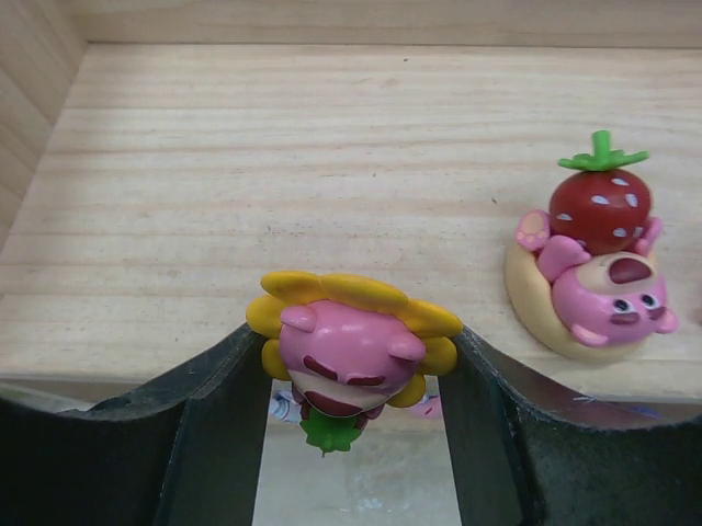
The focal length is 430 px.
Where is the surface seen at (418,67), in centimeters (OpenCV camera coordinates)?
(3.1, -10.9, 23.0)

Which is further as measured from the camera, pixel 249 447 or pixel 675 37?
pixel 675 37

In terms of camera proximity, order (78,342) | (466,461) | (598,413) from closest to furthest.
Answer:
1. (598,413)
2. (466,461)
3. (78,342)

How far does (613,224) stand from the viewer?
5.25 inches

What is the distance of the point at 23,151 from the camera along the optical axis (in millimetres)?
201

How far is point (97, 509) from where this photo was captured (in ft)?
0.170

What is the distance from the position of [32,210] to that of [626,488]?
0.243 metres

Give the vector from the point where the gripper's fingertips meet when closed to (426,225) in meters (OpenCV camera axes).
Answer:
(0.031, -0.037, 0.041)

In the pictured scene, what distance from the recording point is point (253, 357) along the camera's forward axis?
11.2cm

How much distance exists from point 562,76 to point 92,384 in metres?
0.267

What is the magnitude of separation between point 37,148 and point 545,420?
251 millimetres

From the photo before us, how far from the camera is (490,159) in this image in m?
0.204

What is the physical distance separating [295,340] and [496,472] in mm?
54

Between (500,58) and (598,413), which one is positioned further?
(500,58)

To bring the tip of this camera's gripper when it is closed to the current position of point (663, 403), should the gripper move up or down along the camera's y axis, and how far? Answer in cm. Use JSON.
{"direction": "down", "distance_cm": 3.3}

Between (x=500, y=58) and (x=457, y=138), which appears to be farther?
(x=500, y=58)

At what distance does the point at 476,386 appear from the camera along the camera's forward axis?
96 millimetres

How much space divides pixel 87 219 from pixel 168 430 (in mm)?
172

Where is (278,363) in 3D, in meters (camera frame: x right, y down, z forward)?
(-0.023, 0.026, 0.119)

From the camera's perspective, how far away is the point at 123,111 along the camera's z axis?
0.733 ft

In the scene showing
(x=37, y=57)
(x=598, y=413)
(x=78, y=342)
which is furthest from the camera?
(x=37, y=57)

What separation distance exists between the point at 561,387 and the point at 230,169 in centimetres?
17.3

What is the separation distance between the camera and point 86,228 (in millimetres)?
195

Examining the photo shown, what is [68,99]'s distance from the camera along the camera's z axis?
0.747 feet

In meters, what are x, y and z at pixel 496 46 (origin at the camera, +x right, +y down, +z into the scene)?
(0.075, -0.123, 0.235)

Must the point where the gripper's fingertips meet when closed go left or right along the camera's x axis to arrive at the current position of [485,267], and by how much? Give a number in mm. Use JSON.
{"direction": "right", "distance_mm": 54}

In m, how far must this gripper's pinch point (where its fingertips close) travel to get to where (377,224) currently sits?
0.057
